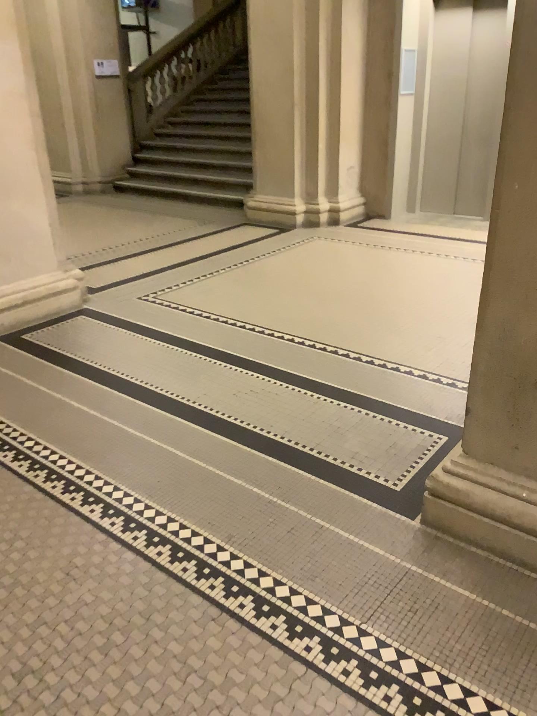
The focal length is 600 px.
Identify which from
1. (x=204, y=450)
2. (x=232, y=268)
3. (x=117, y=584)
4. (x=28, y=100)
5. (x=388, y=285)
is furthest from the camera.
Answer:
(x=232, y=268)

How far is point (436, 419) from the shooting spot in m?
2.76

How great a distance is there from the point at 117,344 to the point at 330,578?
2262 millimetres

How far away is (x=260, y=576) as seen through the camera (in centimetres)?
194

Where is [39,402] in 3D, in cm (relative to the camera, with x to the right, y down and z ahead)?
(-117, 27, 306)

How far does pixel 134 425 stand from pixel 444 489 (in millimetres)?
1476

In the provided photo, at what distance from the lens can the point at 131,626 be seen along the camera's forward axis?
1764 mm

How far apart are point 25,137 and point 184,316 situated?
1.55m

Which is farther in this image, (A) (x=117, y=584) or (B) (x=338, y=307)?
(B) (x=338, y=307)

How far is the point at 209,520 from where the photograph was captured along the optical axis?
7.18 ft

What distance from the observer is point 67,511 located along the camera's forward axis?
2.25 meters

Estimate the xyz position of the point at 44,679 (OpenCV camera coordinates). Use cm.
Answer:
(-60, 89, 161)

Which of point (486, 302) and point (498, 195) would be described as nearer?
point (498, 195)

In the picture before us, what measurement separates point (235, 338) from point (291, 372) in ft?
1.94

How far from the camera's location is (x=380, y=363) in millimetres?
3363

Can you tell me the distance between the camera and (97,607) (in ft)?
6.02

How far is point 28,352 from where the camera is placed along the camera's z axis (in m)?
3.62

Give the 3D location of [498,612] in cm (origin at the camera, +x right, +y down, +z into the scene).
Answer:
(68, 78, 176)

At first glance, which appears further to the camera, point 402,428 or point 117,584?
point 402,428

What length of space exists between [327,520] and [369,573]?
288 mm

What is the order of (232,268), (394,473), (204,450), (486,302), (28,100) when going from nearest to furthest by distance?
(486,302) < (394,473) < (204,450) < (28,100) < (232,268)

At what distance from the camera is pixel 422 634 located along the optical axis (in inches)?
67.1

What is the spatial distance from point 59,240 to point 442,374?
3024 millimetres
